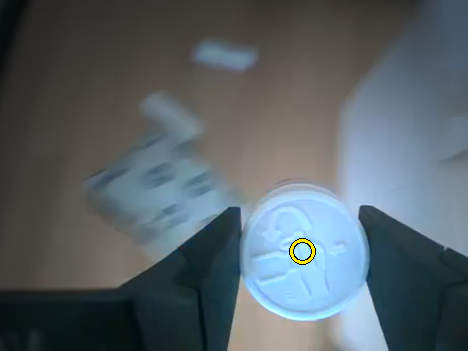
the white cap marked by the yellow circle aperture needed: 0.034 m.
